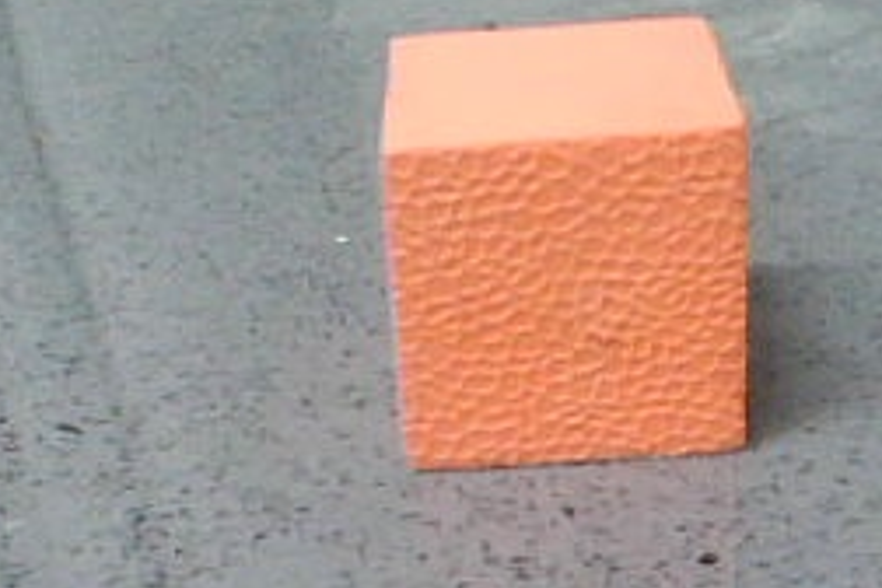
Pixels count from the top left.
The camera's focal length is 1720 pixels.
Please report the distance between the lens and the orange cube at column 572, row 239.
A. 5.9 inches
B. 11.0 inches
C. 20.4 inches
B. 11.0 inches
Wider than 4.6 inches? I mean the orange cube at column 572, row 239.
A. No
B. Yes
A. No
